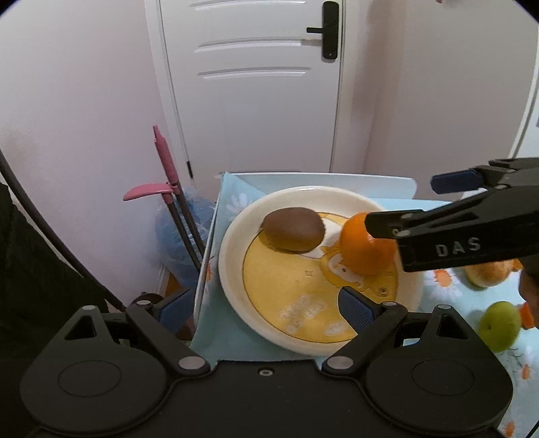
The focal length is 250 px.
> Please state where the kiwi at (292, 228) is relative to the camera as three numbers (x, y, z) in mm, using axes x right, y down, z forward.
(26, -5, 250)
